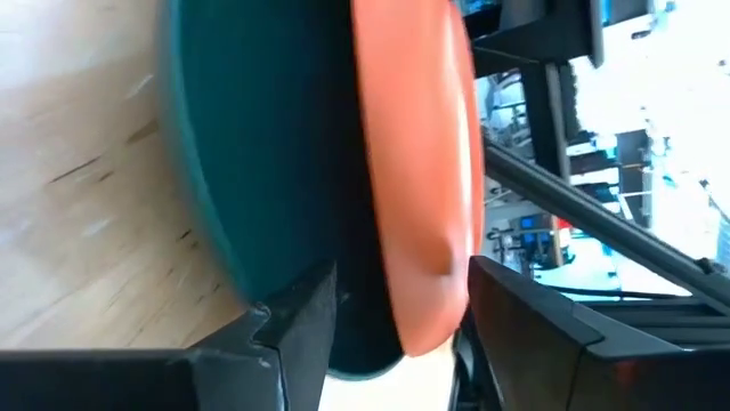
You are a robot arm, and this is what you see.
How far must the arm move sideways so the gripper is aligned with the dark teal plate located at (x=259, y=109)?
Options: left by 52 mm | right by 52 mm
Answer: left by 52 mm
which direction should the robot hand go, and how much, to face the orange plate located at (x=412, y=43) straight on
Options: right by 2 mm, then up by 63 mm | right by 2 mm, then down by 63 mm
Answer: right by 2 mm, then up by 63 mm
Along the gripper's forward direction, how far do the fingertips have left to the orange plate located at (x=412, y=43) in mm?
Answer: 11 mm
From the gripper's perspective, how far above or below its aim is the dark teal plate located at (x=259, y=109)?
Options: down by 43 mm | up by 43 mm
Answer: up by 43 mm
